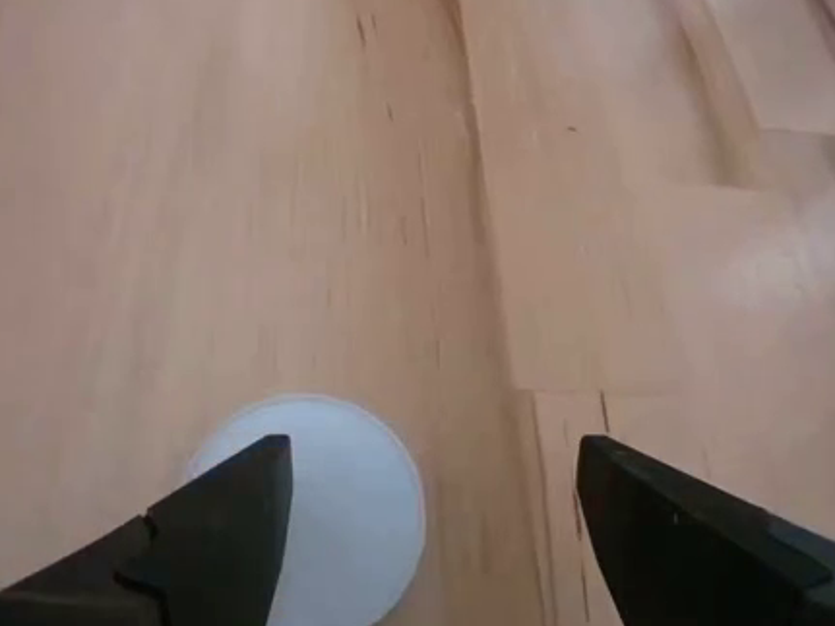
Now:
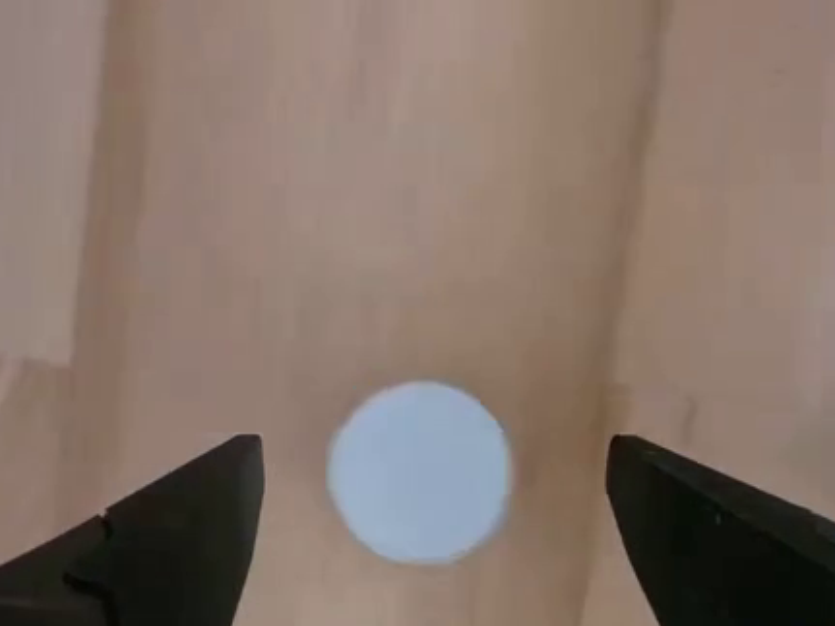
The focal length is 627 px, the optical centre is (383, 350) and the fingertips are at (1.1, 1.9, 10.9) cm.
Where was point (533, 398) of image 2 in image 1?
[429, 401]
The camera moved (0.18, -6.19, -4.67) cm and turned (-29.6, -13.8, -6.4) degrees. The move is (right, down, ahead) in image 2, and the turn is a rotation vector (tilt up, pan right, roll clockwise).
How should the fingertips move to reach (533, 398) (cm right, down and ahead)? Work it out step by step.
Same point in image 1: (429, 401)
Lens distortion: small
Corrected for the turn = (429, 401) rotated by (29.6, 13.8, 6.4) degrees = (616, 67)
Parallax in y = 67 - 398 = -331 px
Pixels from centre = 67 - 350 = -283 px
Depth = (focal length * move down - pixels from centre * move ahead) / parallax = (627 * (-6.19) - (-283) * (-4.67)) / (-331) = (-3881.13 - 1321.61) / (-331) = -5202.74 / (-331) = 15.7 cm
Right of the camera = (x - centre x) * depth / focal length = (533 - 383) * 15.7 / 627 = 3.8 cm
Down from the camera = (y - centre y) * depth / focal length = (398 - 350) * 15.7 / 627 = 1.2 cm
From the fingertips = (right, down, depth) - fingertips = (3.8, 1.2, 15.7) - (1.1, 1.9, 10.9) = (2.7, -0.7, 4.8) cm
If I closed now, would that point be between the fingertips? no
